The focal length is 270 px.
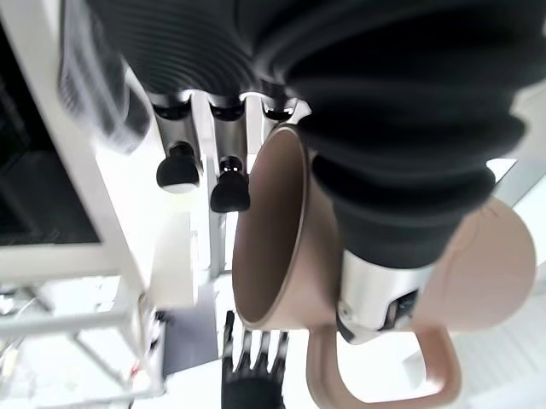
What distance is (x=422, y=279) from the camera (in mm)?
80

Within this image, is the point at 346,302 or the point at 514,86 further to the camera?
the point at 346,302

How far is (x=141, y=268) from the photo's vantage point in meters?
0.561

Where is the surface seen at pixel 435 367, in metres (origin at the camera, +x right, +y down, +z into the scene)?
(0.076, 0.071, 0.126)

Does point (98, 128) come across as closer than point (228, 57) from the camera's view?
No

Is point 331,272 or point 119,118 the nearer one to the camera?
point 331,272

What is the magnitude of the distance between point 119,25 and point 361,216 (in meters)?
0.076

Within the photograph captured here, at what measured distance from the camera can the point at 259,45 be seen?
0.188 feet

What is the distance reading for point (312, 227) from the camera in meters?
0.093

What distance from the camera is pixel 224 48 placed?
0.222ft

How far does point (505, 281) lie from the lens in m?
0.116

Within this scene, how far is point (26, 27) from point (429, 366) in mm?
389

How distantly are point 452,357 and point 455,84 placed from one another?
0.132 m

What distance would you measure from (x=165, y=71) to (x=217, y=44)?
0.076 ft

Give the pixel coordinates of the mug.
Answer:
(273, 229)

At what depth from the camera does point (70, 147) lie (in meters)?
0.315

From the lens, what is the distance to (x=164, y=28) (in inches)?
2.46

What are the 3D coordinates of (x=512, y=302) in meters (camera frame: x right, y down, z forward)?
(0.109, 0.039, 0.121)
